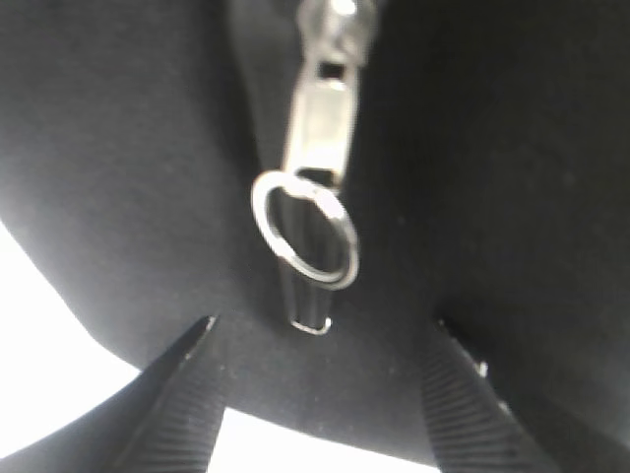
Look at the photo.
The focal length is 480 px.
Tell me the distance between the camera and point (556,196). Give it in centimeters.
8.7 cm
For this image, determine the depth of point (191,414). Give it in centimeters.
9.1 cm
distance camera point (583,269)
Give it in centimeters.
9.3 cm
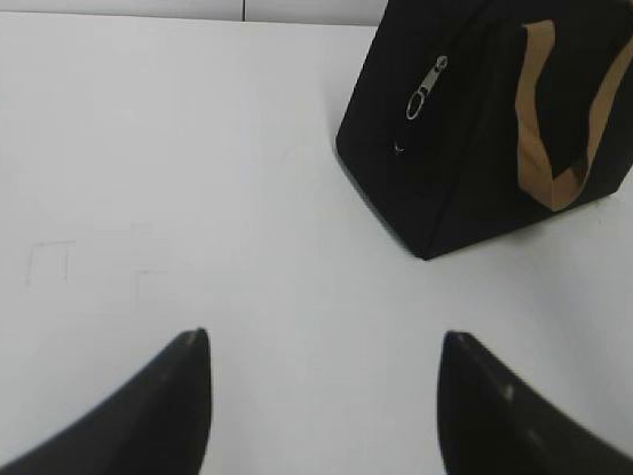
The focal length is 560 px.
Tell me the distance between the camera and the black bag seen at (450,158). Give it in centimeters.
38.3 cm
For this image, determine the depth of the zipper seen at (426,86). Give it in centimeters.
37.5 cm
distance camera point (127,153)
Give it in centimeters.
51.4 cm
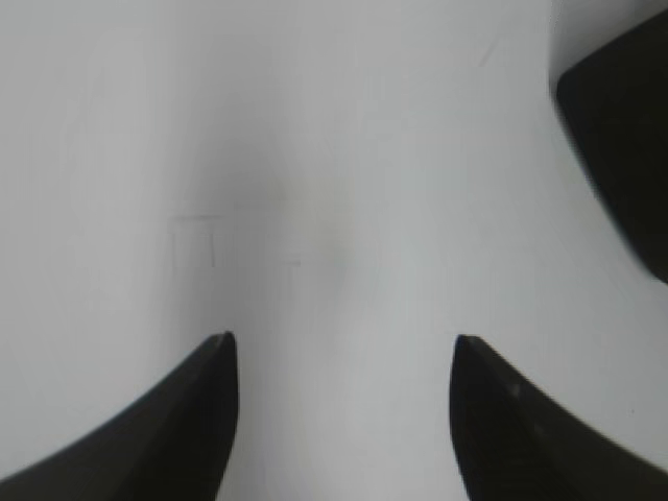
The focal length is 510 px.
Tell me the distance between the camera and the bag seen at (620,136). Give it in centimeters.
32.3 cm
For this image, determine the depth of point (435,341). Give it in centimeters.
33.2 cm
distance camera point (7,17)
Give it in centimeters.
35.0 cm
